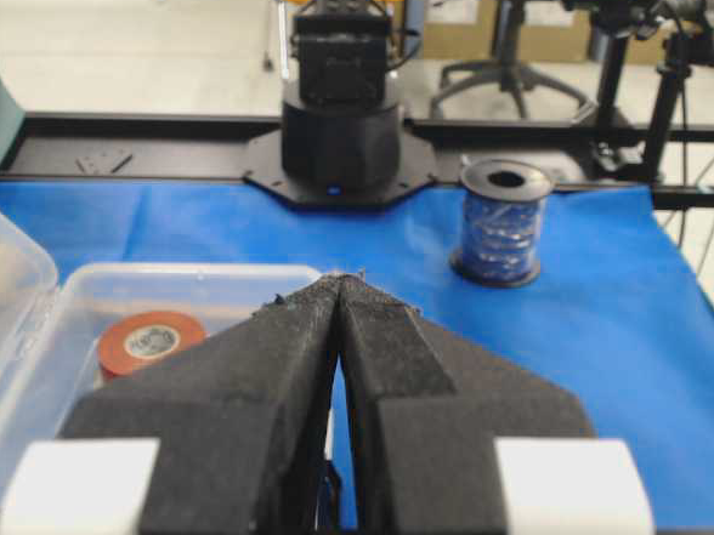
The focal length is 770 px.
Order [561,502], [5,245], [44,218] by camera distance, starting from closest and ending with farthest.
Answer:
[561,502], [5,245], [44,218]

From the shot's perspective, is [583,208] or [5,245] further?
[583,208]

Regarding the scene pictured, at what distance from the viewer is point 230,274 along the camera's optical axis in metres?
0.511

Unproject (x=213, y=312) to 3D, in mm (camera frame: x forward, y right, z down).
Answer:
(524, -98, 31)

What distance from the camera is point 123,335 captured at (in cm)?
45.9

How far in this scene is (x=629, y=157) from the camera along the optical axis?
2.903ft

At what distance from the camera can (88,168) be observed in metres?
0.795

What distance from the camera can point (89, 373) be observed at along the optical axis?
50.9 cm

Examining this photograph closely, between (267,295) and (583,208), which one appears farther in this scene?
(583,208)

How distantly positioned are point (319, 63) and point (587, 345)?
343mm

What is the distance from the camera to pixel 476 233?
631 mm

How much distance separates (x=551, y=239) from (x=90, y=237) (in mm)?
414

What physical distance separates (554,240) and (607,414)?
22.3 centimetres

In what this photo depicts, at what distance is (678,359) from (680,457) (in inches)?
3.97

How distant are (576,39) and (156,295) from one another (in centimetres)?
335.8

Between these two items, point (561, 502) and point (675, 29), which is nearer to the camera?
point (561, 502)

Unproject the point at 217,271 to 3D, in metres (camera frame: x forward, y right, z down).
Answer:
(0.512, -0.093, 0.002)

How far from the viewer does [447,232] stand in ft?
2.323

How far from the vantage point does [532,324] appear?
59.8 centimetres

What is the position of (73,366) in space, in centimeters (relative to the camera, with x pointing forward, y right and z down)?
(49.3, -18.3, 6.4)

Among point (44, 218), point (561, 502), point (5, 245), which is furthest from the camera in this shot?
point (44, 218)

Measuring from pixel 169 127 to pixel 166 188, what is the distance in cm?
14.8

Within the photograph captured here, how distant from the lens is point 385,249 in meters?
0.681
